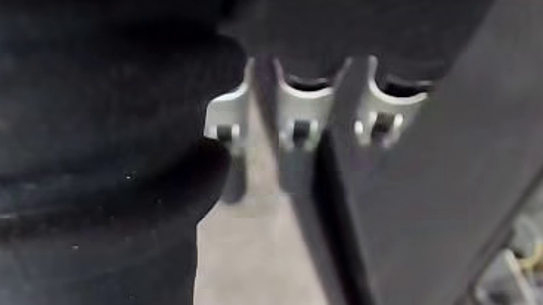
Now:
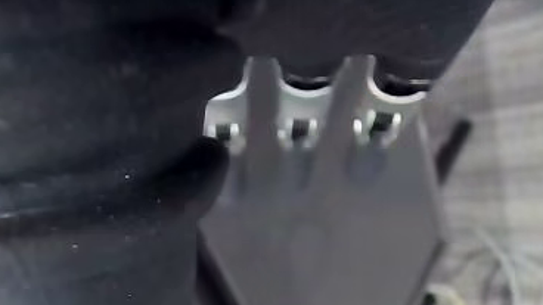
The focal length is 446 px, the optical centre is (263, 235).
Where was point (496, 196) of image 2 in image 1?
out of view
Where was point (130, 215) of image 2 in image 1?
on the gripper
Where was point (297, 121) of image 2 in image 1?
on the gripper
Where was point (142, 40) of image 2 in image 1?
on the gripper
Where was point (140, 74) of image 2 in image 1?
on the gripper
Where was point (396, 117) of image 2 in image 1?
on the gripper
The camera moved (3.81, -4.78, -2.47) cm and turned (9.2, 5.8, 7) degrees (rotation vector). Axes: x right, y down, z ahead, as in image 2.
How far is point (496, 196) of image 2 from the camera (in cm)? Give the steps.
Match in image 1: out of view, so can't triangulate
Depth by eye ≈ 71.2 cm
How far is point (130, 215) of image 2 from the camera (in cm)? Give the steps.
Match in image 1: it moves with the camera, so can't triangulate
Depth by eye ≈ 5.7 cm
